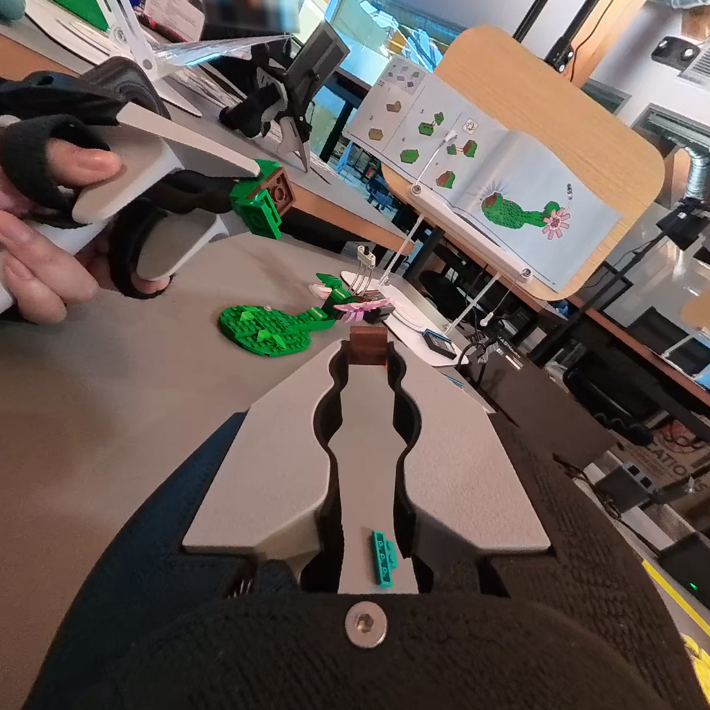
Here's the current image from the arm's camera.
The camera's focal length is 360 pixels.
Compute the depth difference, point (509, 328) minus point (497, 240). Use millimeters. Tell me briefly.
1933 millimeters farther.
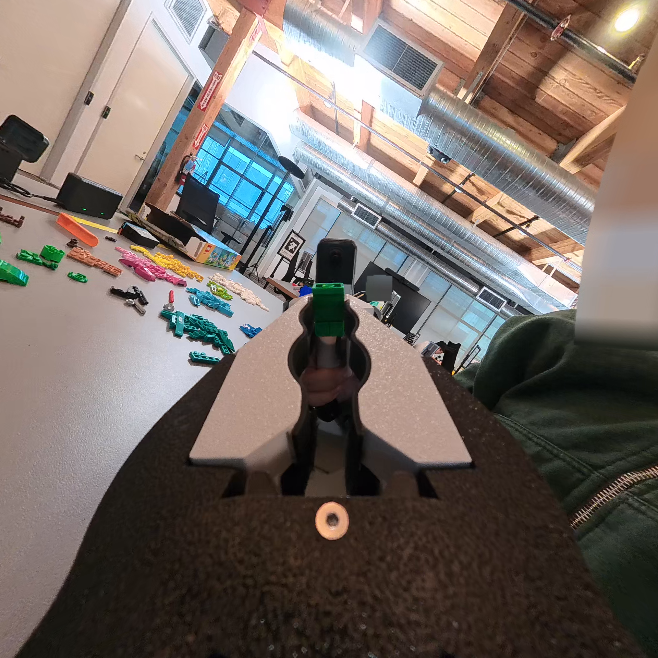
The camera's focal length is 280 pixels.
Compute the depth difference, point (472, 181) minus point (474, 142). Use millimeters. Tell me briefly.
1765 millimeters farther.
